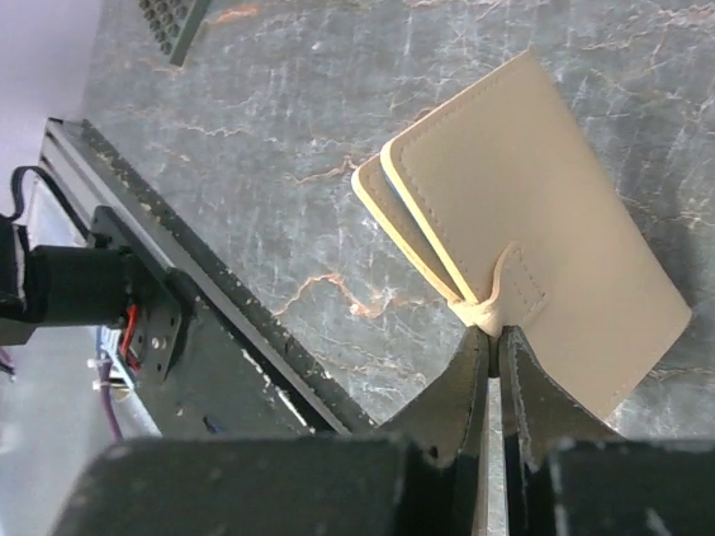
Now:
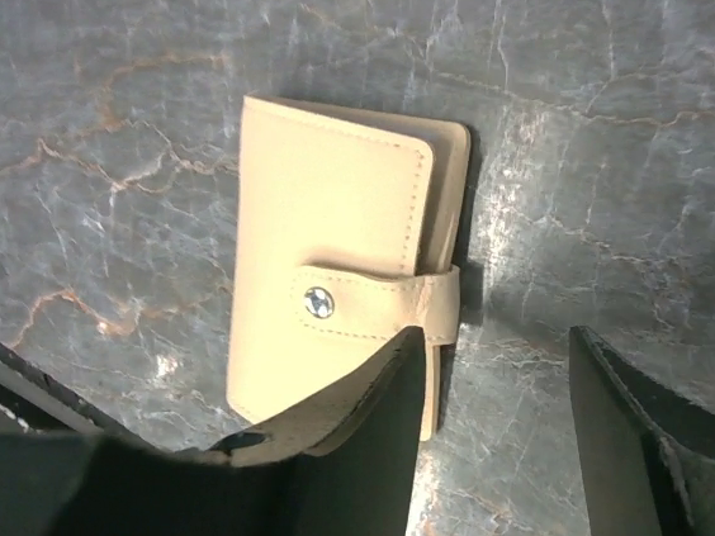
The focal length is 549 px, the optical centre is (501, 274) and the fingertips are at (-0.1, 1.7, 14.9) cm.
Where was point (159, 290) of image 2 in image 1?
[411, 284]
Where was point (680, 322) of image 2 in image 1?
out of view
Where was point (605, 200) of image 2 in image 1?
out of view
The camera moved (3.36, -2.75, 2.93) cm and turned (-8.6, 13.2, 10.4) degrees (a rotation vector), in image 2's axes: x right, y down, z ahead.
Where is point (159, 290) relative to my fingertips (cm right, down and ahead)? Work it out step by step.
In image 1: (411, 284)
Lens distortion: small
With the camera's turn undone = (411, 284) rotated by (8.6, -13.2, -10.4) degrees = (269, 229)
Parallax in x = 269 - 159 = 110 px
Pixels from centre = 269 - 501 = -232 px
Depth = (focal length · move right - pixels from centre · move ahead) / parallax = (549 · 3.36 - (-232) · 2.93) / 110 = (1844.64 - (-679.76)) / 110 = 2524.4 / 110 = 22.9 cm
Right of the camera = (x - centre x) · depth / focal length = (159 - 501) · 22.9 / 549 = -14.3 cm
Down from the camera = (y - centre y) · depth / focal length = (290 - 274) · 22.9 / 549 = 0.7 cm
From the fingertips = (right, down, depth) - fingertips = (-14.3, 0.7, 22.9) - (-0.1, 1.7, 14.9) = (-14.2, -1.0, 8.0) cm
Between the fingers? no
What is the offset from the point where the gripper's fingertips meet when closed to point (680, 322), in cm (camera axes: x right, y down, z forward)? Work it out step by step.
In image 1: out of view, so can't triangulate
Depth by eye ≈ 14.9 cm
Right of the camera = (x - centre x) · depth / focal length = (680 - 501) · 14.9 / 549 = 4.9 cm
Down from the camera = (y - centre y) · depth / focal length = (322 - 274) · 14.9 / 549 = 1.3 cm
From the fingertips = (right, down, depth) - fingertips = (4.9, 1.3, 14.9) - (-0.1, 1.7, 14.9) = (5.0, -0.4, 0.0) cm
Between the fingers? maybe
